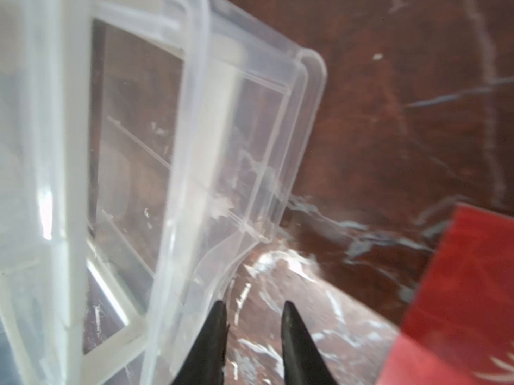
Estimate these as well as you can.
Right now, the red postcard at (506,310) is 82 millimetres from the gripper tips.
